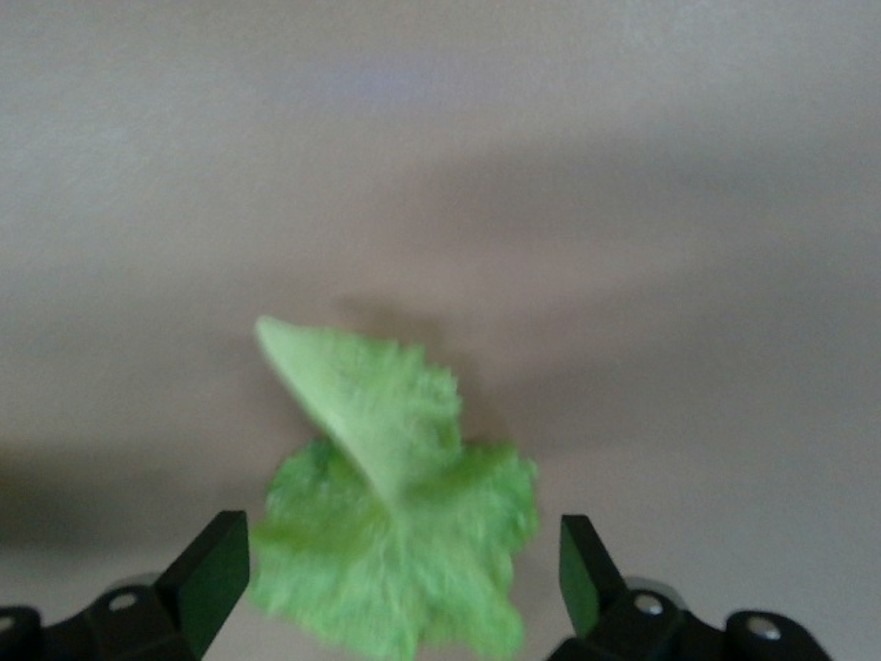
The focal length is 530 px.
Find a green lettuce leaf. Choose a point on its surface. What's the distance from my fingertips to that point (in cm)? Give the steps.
Where the fingertips would meet: pixel (408, 526), depth ≈ 16.4 cm
Green lettuce leaf: pixel (390, 533), depth ≈ 19.5 cm
Forward = object depth − fingertip depth = 19.5 − 16.4 = 3.1 cm
Right of the fingertips ≈ -0.9 cm
Down from the fingertips ≈ 1.4 cm
Distance = √(forward² + right² + down²) = √(3.1² + (-0.9)² + 1.4²) = 3.5 cm
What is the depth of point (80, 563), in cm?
21.4
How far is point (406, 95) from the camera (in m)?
0.168
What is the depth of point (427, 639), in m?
0.233
